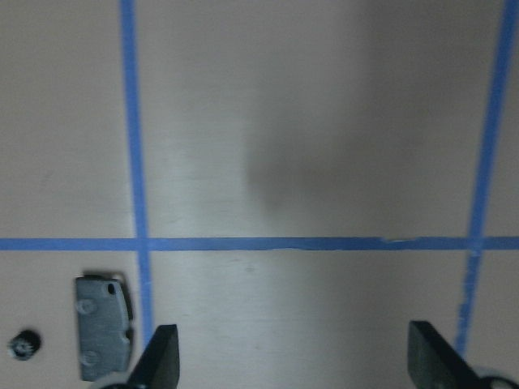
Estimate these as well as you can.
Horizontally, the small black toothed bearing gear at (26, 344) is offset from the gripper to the left.
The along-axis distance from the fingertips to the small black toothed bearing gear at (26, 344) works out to 0.132 m.
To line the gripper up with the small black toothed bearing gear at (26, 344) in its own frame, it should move 0.203 m left and 0.078 m down.
